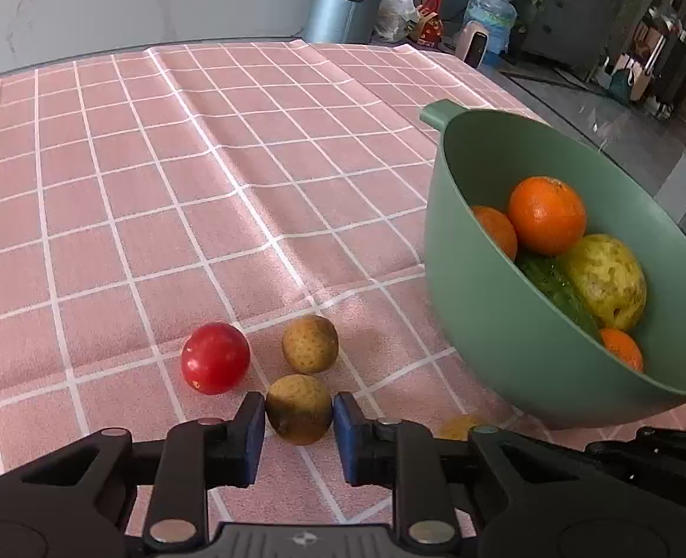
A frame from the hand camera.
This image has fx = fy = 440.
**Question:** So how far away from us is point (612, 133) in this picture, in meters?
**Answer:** approximately 2.147 m

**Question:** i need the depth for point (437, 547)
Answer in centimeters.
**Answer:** approximately 5.6 cm

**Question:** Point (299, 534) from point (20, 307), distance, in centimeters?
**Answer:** approximately 17.9 cm

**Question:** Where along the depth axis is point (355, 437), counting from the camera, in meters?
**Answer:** approximately 0.105 m

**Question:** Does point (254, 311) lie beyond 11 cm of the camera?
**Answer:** yep

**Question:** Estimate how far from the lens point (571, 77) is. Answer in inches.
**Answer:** approximately 110.2 in

